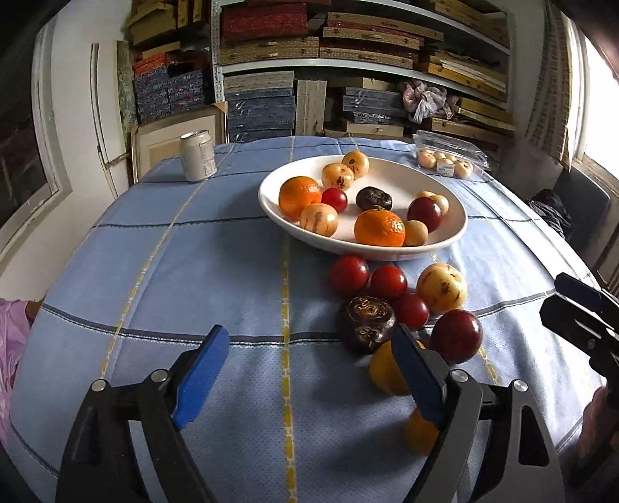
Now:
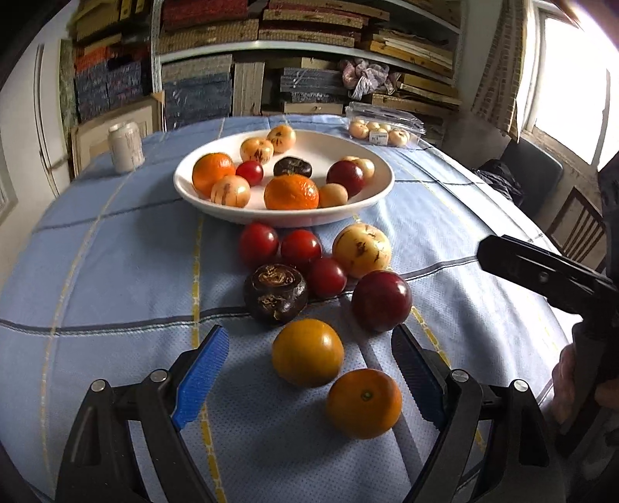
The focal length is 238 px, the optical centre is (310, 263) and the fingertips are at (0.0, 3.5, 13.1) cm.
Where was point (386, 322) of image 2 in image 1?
[460, 357]
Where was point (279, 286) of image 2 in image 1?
[374, 319]
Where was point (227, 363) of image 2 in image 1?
[317, 384]
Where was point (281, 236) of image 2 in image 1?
[372, 269]
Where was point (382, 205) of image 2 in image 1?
[455, 243]
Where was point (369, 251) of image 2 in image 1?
[452, 291]
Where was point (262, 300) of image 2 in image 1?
[359, 331]
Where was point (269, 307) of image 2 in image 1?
[365, 337]
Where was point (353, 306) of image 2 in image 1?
[433, 340]
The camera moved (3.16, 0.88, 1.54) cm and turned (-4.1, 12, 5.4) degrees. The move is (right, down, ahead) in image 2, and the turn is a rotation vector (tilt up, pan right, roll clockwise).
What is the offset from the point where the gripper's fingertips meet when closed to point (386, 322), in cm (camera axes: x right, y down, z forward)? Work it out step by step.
In image 1: (460, 357)
Lens distortion: too large to triangulate
Estimated depth ≈ 13.9 cm
Right of the camera ≈ 4.7 cm
Down from the camera ≈ 3.6 cm
From the fingertips = (right, down, depth) − fingertips = (4.7, 3.6, 13.9) − (0.0, 3.5, 13.1) = (4.7, 0.1, 0.8) cm
Would closing now pinch that exact spot? maybe
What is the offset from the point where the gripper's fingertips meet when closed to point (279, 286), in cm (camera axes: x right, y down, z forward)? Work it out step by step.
In image 1: (374, 319)
Lens distortion: small
Without the rotation = (374, 319) rotated by (4.1, -12, -5.4) degrees = (326, 296)
Disparity in x = 326 − 279 = 47 px
Pixels from centre = 326 − 310 = 16 px
Depth = (focal length × move right − pixels from centre × move ahead) / disparity = (238 × 3.16 − 16 × 1.54) / 47 = (752.08 − 24.64) / 47 = 727.44 / 47 = 15.5 cm
Right of the camera = (x − centre x) × depth / focal length = (279 − 310) × 15.5 / 238 = -2.0 cm
Down from the camera = (y − centre y) × depth / focal length = (286 − 263) × 15.5 / 238 = 1.5 cm
From the fingertips = (right, down, depth) − fingertips = (-2.0, 1.5, 15.5) − (0.0, 3.5, 13.1) = (-2.0, -2.0, 2.4) cm
Would closing now pinch that exact spot? no
